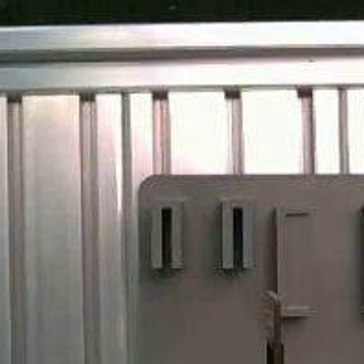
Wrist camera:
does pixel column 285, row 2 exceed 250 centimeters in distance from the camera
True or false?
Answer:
False
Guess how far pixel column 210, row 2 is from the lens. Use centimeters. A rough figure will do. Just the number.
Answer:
119
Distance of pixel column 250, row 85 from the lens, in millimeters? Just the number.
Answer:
400
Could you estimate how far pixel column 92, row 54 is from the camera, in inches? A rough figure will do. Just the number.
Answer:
16
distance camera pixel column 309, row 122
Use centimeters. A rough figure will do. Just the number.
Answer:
40
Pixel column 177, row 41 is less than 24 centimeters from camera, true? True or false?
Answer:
False
